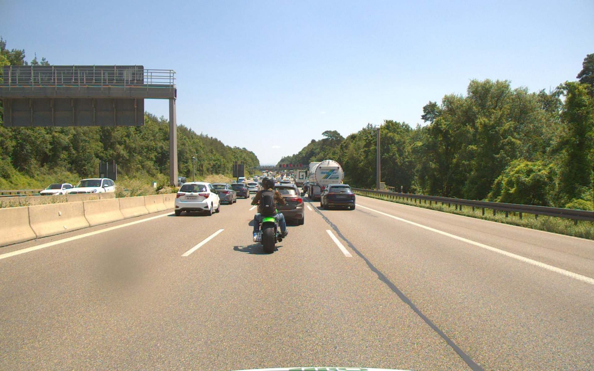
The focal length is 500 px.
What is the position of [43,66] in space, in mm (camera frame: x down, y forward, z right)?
(-7601, 34376, -17798)

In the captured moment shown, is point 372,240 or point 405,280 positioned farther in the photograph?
point 372,240

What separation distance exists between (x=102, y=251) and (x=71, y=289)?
382 centimetres

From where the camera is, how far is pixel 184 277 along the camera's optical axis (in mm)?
8034

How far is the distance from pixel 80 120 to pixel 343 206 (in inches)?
760

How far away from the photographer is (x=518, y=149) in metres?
51.8

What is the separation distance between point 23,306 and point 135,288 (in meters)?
1.46

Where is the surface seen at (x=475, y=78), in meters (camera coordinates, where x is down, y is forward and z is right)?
(-11.27, 56.95, 19.78)

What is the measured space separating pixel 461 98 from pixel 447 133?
33.3 feet

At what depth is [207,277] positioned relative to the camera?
26.7 feet

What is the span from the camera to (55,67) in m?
34.4

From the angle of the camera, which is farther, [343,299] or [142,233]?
[142,233]

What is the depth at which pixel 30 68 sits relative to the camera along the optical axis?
3462 centimetres

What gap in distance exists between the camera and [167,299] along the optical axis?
658 centimetres

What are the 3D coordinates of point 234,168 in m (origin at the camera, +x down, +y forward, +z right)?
(-2.06, 79.50, -10.72)

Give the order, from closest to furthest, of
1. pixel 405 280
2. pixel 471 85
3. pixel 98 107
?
pixel 405 280, pixel 98 107, pixel 471 85

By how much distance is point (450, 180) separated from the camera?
202ft

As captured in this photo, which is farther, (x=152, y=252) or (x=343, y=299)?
(x=152, y=252)

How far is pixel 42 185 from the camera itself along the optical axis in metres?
63.6

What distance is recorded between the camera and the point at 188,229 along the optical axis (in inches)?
644

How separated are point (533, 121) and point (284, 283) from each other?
166ft

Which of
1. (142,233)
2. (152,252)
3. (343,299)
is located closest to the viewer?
(343,299)

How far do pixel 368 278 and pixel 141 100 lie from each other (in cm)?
3018
